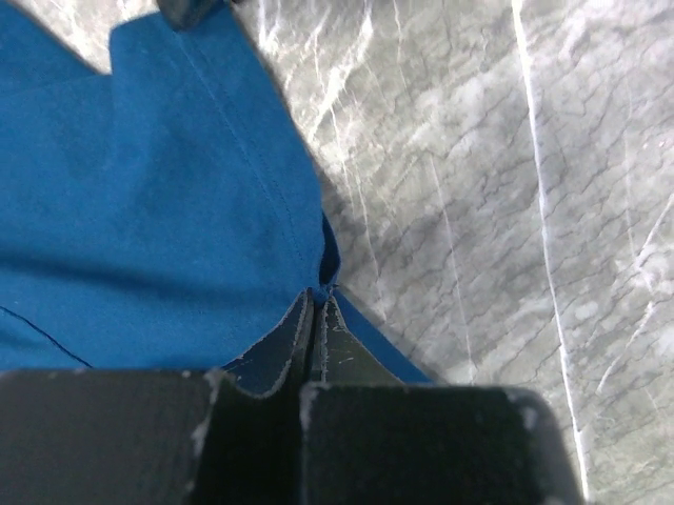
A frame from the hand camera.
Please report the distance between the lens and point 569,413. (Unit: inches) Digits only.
7
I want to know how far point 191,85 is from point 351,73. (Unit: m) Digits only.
0.07
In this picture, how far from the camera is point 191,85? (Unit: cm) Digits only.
17
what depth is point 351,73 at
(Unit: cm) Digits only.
17
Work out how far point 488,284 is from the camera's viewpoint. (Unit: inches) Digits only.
7
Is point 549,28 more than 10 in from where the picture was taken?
no
